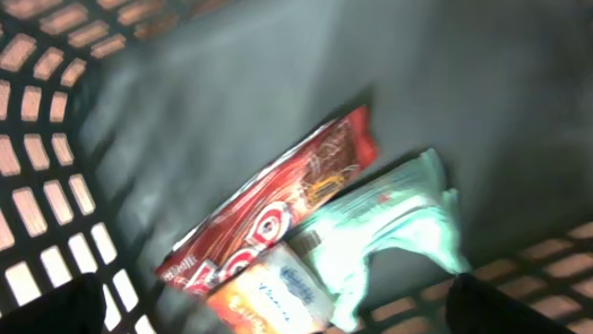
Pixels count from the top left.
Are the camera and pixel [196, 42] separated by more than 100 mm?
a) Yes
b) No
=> a
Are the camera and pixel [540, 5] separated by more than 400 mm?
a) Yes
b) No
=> b
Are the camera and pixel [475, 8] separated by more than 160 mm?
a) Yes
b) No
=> a
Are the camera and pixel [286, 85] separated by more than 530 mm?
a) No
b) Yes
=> a
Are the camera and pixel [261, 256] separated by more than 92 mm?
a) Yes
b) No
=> a
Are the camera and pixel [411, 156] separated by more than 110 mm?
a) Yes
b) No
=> a
